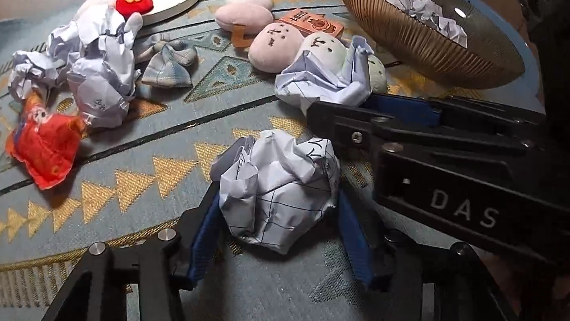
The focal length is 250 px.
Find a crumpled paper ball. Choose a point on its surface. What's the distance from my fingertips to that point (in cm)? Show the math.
Where the fingertips would meet: at (278, 188), depth: about 13.1 cm
Crumpled paper ball: at (279, 189), depth: about 9.8 cm
Ahead = object depth - fingertip depth = 9.8 - 13.1 = -3.3 cm
Right of the fingertips: about 0.1 cm
Down from the fingertips: about -0.8 cm
Total distance = sqrt(ahead^2 + right^2 + down^2) = sqrt((-3.3)^2 + 0.1^2 + (-0.8)^2) = 3.4 cm
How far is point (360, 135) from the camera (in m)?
0.100
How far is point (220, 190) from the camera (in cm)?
9.9
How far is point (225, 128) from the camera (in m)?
0.155
